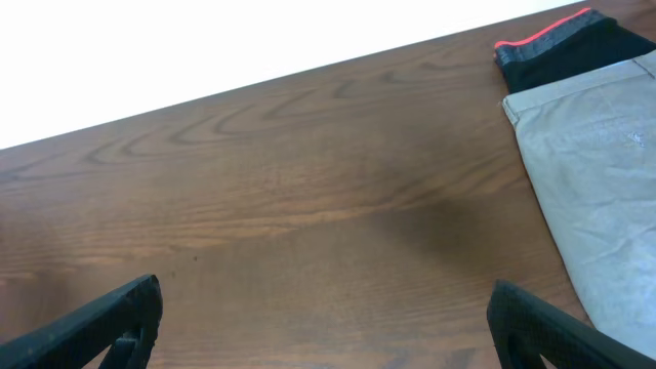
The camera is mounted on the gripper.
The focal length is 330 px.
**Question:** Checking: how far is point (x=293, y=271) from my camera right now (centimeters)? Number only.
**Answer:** 45.1

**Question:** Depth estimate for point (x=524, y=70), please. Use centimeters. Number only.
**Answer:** 51.3

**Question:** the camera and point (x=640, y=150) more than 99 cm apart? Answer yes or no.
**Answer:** no

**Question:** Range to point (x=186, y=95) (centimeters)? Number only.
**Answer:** 67.3

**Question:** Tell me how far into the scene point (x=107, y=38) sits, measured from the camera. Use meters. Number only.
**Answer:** 0.559

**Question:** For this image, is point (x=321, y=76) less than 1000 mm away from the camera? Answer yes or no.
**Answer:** yes

